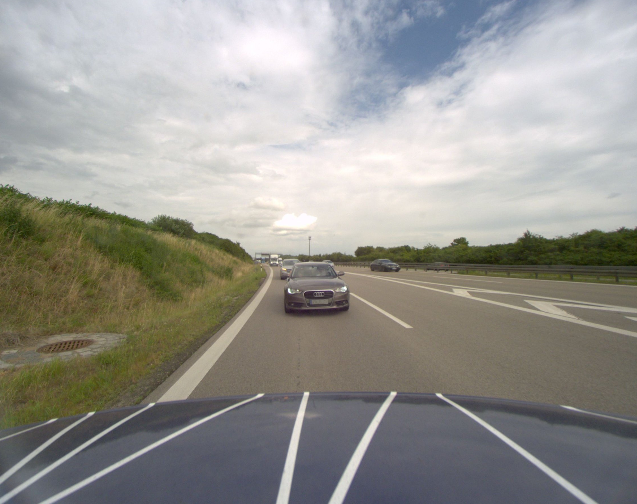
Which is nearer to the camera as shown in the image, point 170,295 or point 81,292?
point 81,292

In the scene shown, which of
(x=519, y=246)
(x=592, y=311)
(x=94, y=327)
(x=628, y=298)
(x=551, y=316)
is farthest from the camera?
(x=519, y=246)

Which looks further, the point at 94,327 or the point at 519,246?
the point at 519,246

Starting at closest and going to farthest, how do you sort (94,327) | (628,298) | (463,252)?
(94,327) → (628,298) → (463,252)

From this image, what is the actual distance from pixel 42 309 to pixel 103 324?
1.36 meters

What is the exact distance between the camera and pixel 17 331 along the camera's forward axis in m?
5.16

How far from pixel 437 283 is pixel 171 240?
2665 centimetres

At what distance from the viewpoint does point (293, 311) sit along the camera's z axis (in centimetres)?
659

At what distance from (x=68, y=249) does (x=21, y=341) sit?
261 inches

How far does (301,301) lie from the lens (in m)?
6.64

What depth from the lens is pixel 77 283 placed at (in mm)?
8117

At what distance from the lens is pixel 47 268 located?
25.8 ft

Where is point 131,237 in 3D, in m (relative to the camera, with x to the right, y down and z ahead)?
(-11.59, -0.86, 15.40)

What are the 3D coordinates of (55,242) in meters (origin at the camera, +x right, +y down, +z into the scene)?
(-10.28, -0.38, 9.59)

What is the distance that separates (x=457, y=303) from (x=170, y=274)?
1460cm

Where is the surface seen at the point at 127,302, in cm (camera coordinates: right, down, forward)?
(-719, 189, 928)

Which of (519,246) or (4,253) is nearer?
(4,253)

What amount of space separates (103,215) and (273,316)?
28800 millimetres

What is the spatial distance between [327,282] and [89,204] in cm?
2820

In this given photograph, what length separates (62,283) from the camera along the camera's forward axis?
7.68m

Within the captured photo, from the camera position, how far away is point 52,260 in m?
8.51

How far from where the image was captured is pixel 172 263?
16601 mm

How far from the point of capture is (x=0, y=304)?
555 cm
